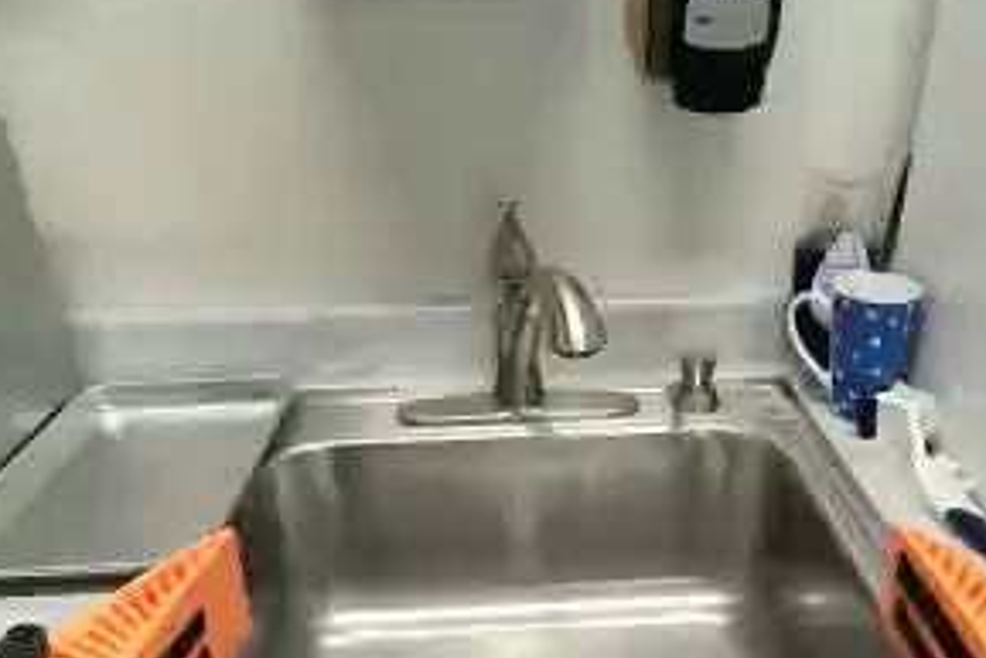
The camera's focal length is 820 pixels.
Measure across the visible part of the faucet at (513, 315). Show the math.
Real size ≈ 22.6 cm
Edges: (509, 202), (518, 417)
Size in pixels = √((518 - 509)² + (417 - 202)²) = 215 px
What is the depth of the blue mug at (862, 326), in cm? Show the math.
Real size ≈ 12.1 cm
Edges: (829, 280), (899, 376)
Size in pixels = √((899 - 829)² + (376 - 280)²) = 119 px
Depth = focal length × real size / size in pixels = 820 × 12.1 / 119 = 83.4 cm
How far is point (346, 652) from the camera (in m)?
0.849
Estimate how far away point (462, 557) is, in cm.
89.5
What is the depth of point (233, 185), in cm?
87.6
